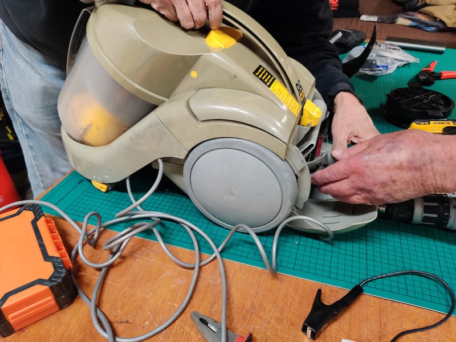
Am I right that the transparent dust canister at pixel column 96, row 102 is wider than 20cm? Nope
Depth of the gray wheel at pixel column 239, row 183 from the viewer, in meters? 0.628m
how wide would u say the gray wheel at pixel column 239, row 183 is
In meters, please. 0.166m
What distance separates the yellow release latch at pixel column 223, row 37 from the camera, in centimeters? 61.3cm
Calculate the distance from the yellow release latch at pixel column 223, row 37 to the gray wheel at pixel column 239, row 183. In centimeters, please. 20.5cm
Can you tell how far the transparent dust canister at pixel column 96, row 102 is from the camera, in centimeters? 66.8cm
